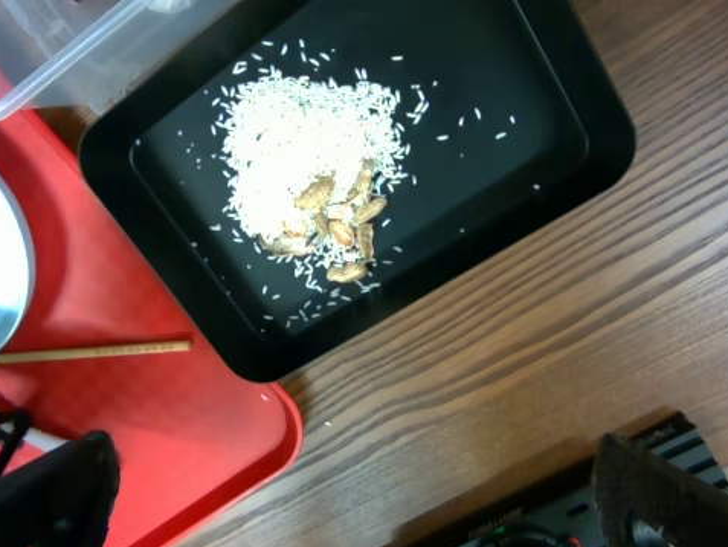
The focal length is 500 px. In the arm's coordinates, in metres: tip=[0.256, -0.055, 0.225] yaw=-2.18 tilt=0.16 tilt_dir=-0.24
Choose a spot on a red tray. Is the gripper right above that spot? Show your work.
Red tray: pixel (203, 428)
Spot straight below the gripper: (378, 229)
Gap right in the image ≈ -0.130 m
Gap up in the image ≈ -0.156 m
Image right, in the arm's axes = (cos(yaw), sin(yaw)) = (cos(-2.18), sin(-2.18)) = (-0.572, -0.820)
Image up, in the arm's axes = (-sin(yaw), cos(yaw)) = (0.820, -0.572)
Move = gap right × image right + gap up × image up = -0.130 × (-0.572, -0.820) + (-0.156) × (0.820, -0.572) = (-0.054, 0.196) m
Goal = tip + move = (0.256, -0.055) + (-0.054, 0.196) = (0.202, 0.141) m
Distance to move = √((-0.054)² + 0.196²) = 0.203 m
Lined up (within 0.02 m)? 0.203 ≥ 0.02, so no
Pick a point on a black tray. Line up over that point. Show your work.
Black tray: pixel (502, 51)
Spot straight below the gripper: (378, 229)
Gap right in the image ≈ 0.070 m
Gap up in the image ≈ 0.106 m
Image right, in the arm's axes = (cos(yaw), sin(yaw)) = (cos(-2.18), sin(-2.18)) = (-0.572, -0.820)
Image up, in the arm's axes = (-sin(yaw), cos(yaw)) = (0.820, -0.572)
Move = gap right × image right + gap up × image up = 0.070 × (-0.572, -0.820) + 0.106 × (0.820, -0.572) = (0.047, -0.118) m
Goal = tip + move = (0.256, -0.055) + (0.047, -0.118) = (0.303, -0.173) m
Distance to move = √(0.047² + (-0.118)²) = 0.127 m
Already lined up (within 0.02 m)? 0.127 ≥ 0.02, so no
